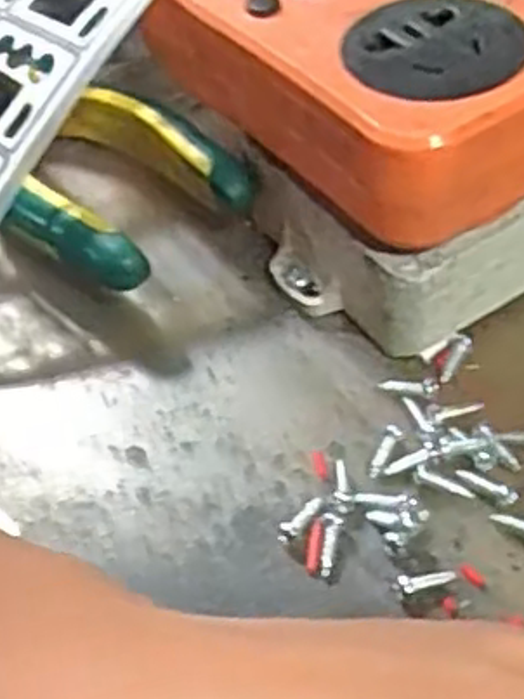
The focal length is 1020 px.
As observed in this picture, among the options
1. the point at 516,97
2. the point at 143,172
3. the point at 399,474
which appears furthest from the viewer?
the point at 143,172

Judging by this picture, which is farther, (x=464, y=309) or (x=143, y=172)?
(x=143, y=172)

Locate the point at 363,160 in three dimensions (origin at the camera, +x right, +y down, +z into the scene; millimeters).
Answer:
(21, -40, 216)

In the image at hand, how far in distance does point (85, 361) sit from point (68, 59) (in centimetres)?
7.8

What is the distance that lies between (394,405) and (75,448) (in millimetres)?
79

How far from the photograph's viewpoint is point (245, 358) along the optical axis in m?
0.263

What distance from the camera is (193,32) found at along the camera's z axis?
0.851 ft

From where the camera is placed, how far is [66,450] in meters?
0.248

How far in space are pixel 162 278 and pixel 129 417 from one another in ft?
0.151

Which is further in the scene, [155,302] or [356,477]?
[155,302]

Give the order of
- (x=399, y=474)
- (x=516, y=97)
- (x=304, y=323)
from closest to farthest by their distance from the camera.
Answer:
1. (x=516, y=97)
2. (x=399, y=474)
3. (x=304, y=323)

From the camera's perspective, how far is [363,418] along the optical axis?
0.247 m

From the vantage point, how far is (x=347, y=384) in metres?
0.254

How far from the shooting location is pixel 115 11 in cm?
25.9

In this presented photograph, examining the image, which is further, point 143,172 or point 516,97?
point 143,172

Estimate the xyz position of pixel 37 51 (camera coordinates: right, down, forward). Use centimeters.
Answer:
(-5.9, -7.9, 26.6)

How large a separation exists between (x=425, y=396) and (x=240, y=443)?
0.152 ft

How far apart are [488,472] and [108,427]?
0.092 meters

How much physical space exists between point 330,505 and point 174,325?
72 mm

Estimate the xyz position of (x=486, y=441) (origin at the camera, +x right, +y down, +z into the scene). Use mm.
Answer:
(51, 21, 235)

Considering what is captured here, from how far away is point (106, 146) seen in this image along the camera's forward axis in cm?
31.3

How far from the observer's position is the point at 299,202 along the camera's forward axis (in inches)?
10.29

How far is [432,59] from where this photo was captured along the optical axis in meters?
0.223
